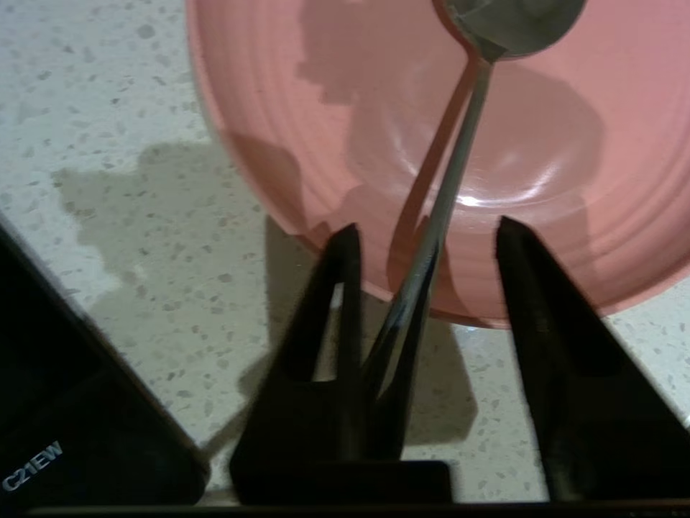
depth from camera for the pink plate at (644, 144)
(Unit: cm)
about 15.9 centimeters
Check: the slim metal spoon at (461, 158) nearer than 40 centimeters to camera?
yep
Checking: how far is the spot at (157, 50) from my camera right now, in cm?
about 16.4 centimeters
Estimate how far the spot at (60, 414) lies from the slim metal spoon at (461, 158) in the physical scene. (Unit: cm)
about 15.5 centimeters
What's the distance from my viewpoint to the spot at (290, 275), in cm?
about 16.6 centimeters
